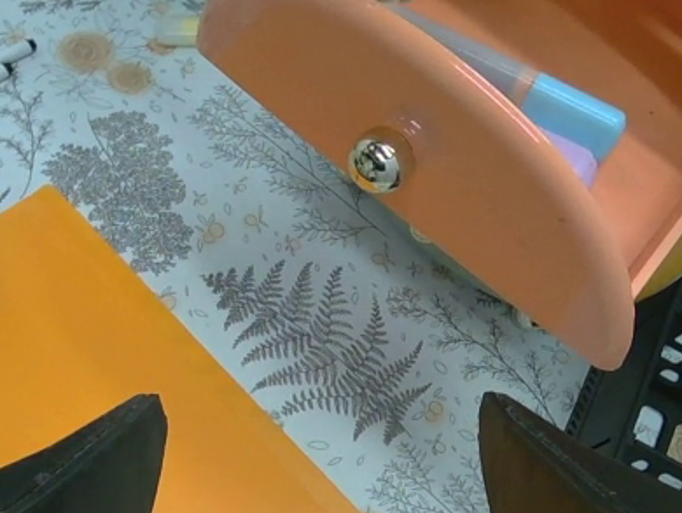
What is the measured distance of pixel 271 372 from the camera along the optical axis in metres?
0.411

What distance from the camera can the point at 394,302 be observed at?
44.5cm

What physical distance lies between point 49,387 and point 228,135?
8.34 inches

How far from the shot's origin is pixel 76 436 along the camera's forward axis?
0.111 m

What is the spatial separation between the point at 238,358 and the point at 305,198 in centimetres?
12.4

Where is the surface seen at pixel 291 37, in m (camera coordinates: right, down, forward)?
(-0.018, -0.076, 0.249)

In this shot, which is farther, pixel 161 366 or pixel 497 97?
pixel 161 366

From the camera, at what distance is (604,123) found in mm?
273

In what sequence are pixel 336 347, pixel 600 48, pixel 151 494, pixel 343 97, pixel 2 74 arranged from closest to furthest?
1. pixel 151 494
2. pixel 343 97
3. pixel 600 48
4. pixel 336 347
5. pixel 2 74

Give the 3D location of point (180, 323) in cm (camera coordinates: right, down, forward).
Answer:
(-9.8, 4.1, 41.8)

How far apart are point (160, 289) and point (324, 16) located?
0.246m

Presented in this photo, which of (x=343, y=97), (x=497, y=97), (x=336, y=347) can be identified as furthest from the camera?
(x=336, y=347)

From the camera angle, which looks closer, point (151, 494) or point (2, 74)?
point (151, 494)

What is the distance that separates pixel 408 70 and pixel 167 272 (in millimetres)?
261

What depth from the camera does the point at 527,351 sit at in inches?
17.34

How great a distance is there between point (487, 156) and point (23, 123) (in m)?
0.374

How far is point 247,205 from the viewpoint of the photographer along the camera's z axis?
18.35 inches

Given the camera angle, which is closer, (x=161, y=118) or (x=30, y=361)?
(x=30, y=361)

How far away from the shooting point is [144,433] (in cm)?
13.2

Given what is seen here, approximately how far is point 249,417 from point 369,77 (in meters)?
0.231

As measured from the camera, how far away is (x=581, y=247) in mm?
216

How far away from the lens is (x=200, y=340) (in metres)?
0.415

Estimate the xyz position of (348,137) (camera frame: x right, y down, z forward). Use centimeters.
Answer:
(0.3, -4.4, 26.2)
